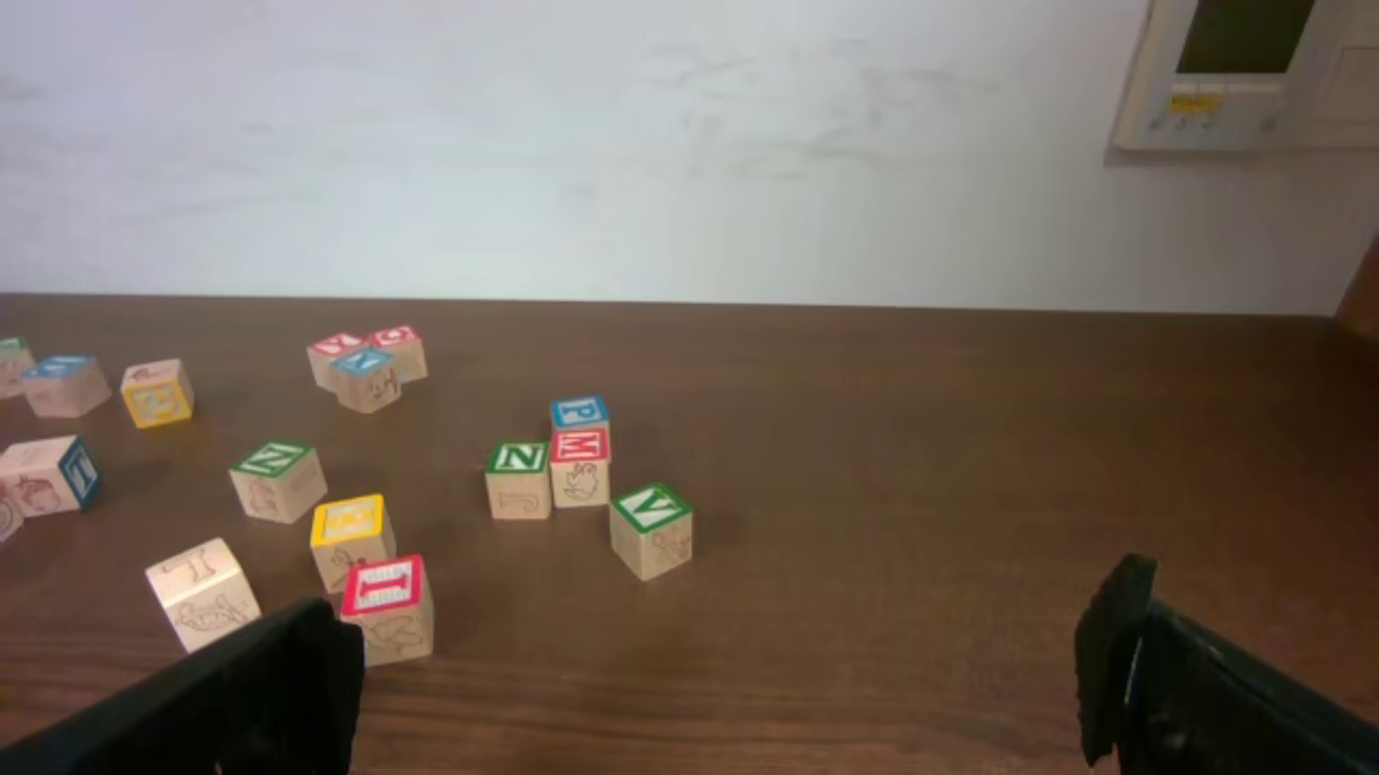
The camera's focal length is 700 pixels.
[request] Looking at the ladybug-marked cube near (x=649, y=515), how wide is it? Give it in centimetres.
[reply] 4.4 cm.
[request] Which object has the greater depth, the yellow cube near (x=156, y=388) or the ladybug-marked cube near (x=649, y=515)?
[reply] The yellow cube.
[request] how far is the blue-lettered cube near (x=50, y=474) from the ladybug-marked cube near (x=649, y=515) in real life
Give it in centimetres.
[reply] 31.6 cm.
